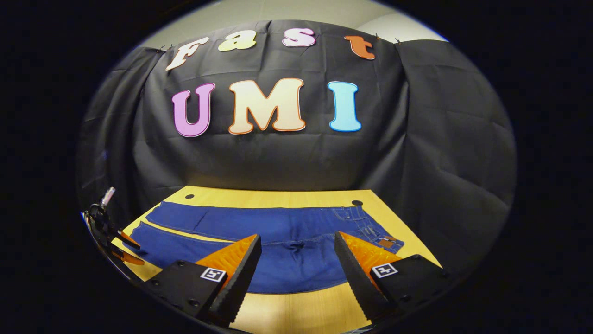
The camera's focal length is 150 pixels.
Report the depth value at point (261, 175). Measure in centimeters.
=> 70.8 centimeters
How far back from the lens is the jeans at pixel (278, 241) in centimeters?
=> 39.4 centimeters
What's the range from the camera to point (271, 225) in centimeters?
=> 46.9 centimeters
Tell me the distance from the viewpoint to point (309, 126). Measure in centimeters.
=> 65.7 centimeters
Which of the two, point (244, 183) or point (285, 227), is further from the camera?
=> point (244, 183)
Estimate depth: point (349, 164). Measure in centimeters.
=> 74.2 centimeters
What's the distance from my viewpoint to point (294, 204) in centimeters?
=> 61.6 centimeters
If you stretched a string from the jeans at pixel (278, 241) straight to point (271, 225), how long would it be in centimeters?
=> 8.5 centimeters
